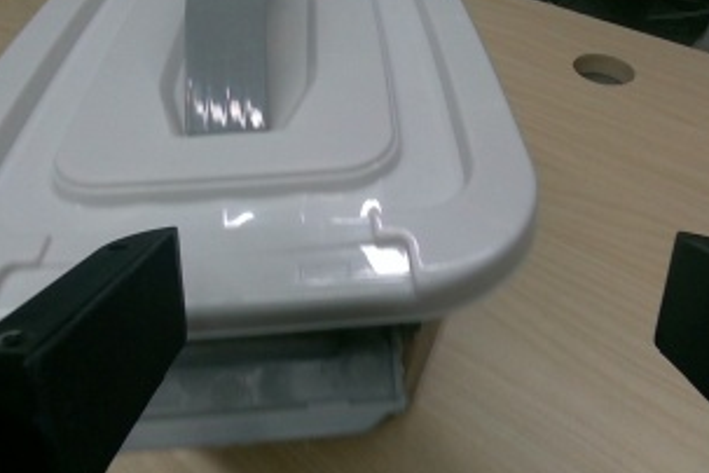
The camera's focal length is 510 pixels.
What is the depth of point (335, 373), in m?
0.228
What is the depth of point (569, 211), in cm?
30.7
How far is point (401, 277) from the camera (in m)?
0.121
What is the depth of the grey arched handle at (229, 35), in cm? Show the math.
Actual size ≈ 2.6 cm
Edge pixels: (186, 35), (265, 35)
Size in the image = 265 - 186 = 79 px
Depth = focal length · actual size / size in the image = 510 · 2.6 / 79 = 16.8 cm
